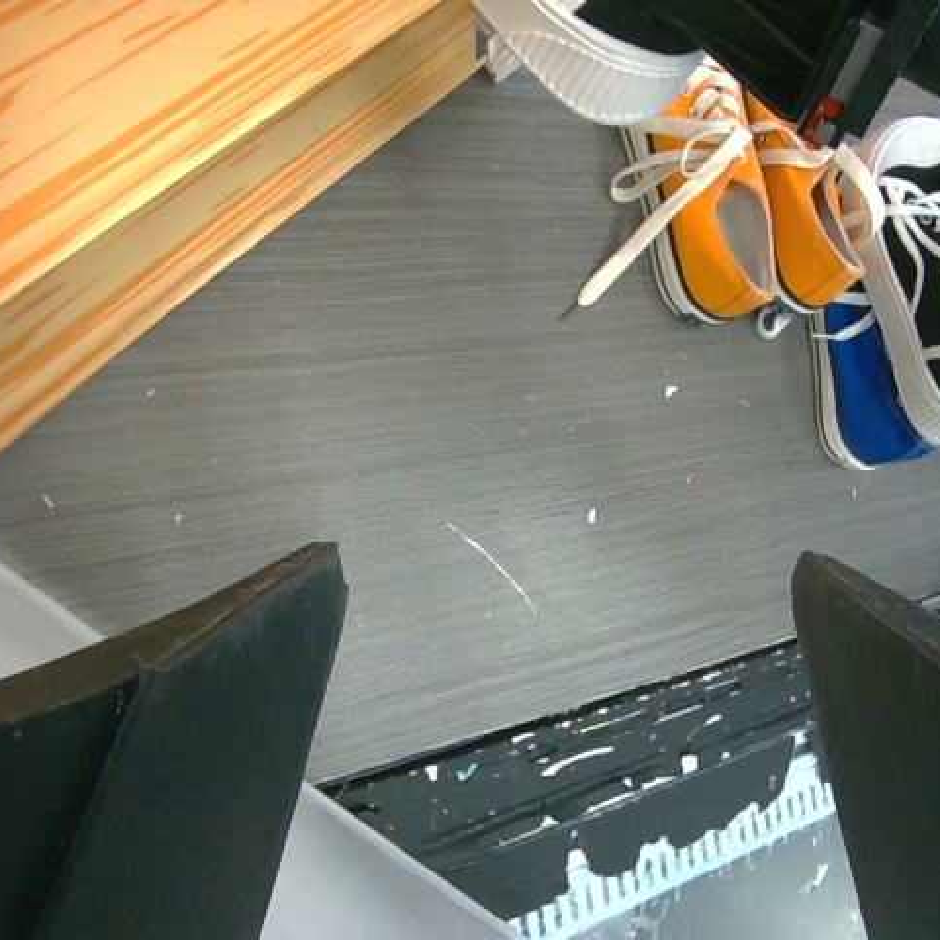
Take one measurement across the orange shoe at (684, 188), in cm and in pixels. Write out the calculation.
Real size ≈ 10.5 cm
Edge pixels: (613, 179), (766, 200)
Size in pixels = √((766 − 613)² + (200 − 179)²) = 154 px
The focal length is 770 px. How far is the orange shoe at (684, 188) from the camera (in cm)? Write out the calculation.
Distance = focal length × real size ÷ size in pixels = 770 × 10.5 ÷ 154 = 52.5 cm
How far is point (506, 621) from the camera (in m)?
0.46
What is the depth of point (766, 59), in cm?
27.3
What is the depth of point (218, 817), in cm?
9.6
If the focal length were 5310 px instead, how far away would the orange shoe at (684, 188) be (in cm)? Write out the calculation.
Distance = focal length × real size ÷ size in pixels = 5310 × 10.5 ÷ 154 = 362.0 cm
